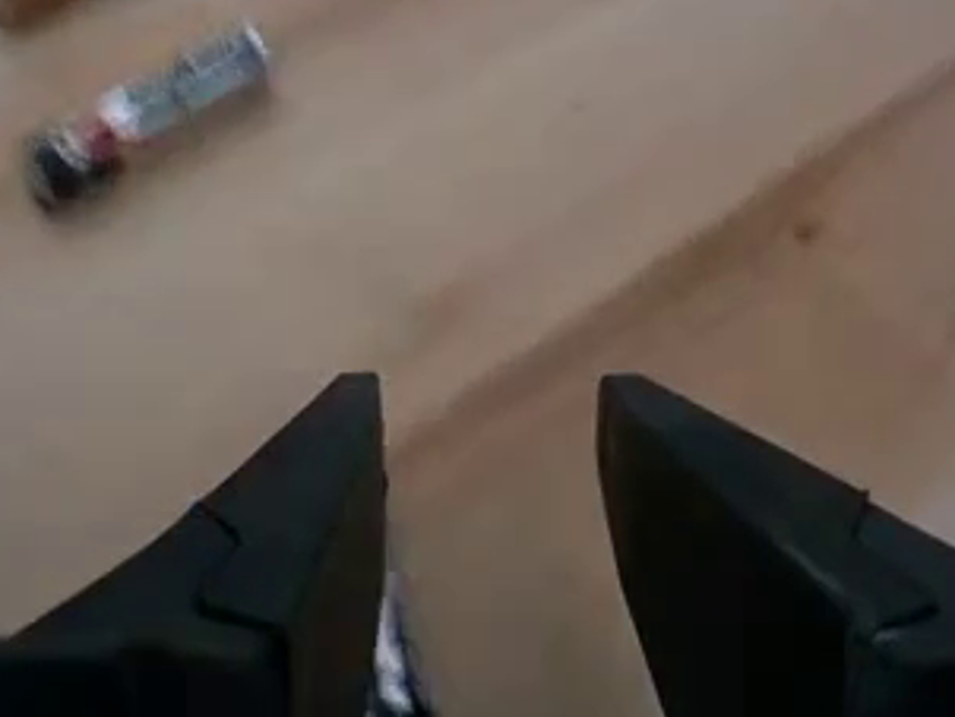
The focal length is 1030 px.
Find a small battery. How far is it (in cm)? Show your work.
Position in the image: (77, 153)
Opposite edges: (30, 182), (266, 48)
Span in the image = √((266 - 30)² + (182 - 48)²) = 271 px
Actual span ≈ 4.3 cm
Distance from the camera = focal length · actual span / span in the image = 1030 · 4.3 / 271 = 16.3 cm
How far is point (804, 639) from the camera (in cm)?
6.4
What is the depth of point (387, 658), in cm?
11.4
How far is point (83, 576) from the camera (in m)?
0.12
